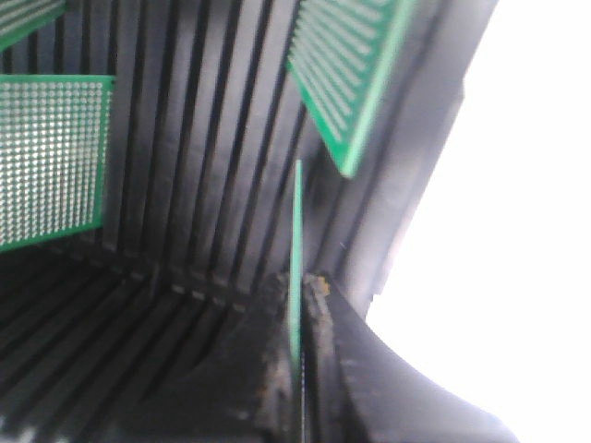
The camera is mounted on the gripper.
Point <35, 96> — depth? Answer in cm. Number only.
13.5

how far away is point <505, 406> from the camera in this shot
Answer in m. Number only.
0.206

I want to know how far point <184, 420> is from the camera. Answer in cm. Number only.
5.6

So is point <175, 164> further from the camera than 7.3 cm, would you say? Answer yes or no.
yes

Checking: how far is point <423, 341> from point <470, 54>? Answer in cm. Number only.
12.6

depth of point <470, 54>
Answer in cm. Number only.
13.1

